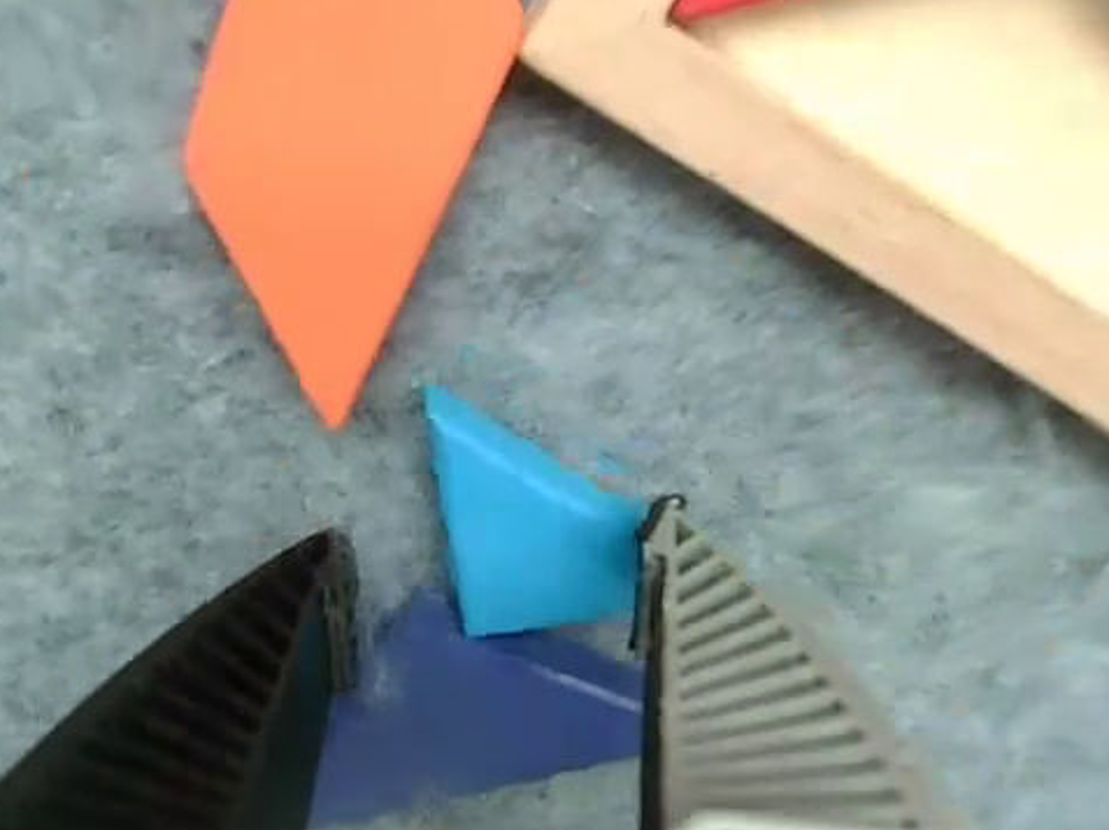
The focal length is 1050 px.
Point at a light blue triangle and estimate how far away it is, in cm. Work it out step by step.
Location: (526, 528)
Edge pixels: (442, 514), (608, 492)
Apparent size = √((608 − 442)² + (514 − 492)²) = 167 px
Real size ≈ 2.0 cm
Distance = focal length × real size ÷ apparent size = 1050 × 2.0 ÷ 167 = 12.6 cm
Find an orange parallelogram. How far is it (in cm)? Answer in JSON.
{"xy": [354, 98], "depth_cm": 9.7}
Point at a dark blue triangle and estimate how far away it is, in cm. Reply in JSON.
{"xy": [473, 705], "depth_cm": 13.8}
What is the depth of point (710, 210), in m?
0.112
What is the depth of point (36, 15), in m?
0.104
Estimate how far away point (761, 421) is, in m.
0.126
